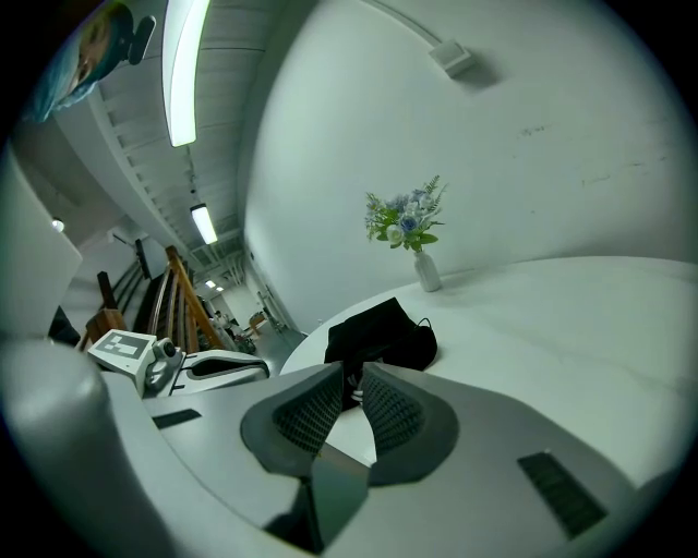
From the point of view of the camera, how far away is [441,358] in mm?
247

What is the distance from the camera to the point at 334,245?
0.95 metres

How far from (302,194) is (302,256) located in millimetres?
508

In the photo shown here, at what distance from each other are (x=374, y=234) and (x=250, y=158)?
1.76m

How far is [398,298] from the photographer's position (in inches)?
22.47

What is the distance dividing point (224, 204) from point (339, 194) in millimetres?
2636

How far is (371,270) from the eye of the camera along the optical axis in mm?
818

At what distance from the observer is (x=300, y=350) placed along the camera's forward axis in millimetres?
548

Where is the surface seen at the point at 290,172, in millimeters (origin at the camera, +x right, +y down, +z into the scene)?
(-376, -704, 929)

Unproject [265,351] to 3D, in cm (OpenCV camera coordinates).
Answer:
(-169.3, 145.4, 301.5)

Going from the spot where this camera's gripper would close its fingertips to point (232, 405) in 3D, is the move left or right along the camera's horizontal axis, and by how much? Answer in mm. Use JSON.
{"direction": "left", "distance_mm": 36}

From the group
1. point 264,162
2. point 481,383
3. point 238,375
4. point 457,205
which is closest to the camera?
point 238,375

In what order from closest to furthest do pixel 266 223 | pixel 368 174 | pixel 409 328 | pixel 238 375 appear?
pixel 238 375 → pixel 409 328 → pixel 368 174 → pixel 266 223

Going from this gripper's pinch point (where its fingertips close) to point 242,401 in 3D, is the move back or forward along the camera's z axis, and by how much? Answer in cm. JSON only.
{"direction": "back", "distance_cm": 5.7}

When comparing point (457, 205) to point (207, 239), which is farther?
point (207, 239)

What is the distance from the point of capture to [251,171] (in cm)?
140.5

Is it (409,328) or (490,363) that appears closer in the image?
(490,363)

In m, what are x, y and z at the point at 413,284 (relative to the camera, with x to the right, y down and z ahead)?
(0.252, 0.017, 0.607)

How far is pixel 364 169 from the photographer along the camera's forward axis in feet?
1.90

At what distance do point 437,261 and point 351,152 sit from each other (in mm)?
554

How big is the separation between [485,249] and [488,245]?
0.043ft

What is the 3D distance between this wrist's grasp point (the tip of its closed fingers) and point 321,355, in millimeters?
390

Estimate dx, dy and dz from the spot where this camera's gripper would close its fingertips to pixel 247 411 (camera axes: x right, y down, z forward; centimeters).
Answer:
(-3.0, -0.5, -6.2)

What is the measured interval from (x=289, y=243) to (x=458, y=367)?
1442 millimetres

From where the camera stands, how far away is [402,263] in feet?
2.17

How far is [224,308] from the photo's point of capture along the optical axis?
356.8 cm

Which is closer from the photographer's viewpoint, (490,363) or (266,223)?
(490,363)
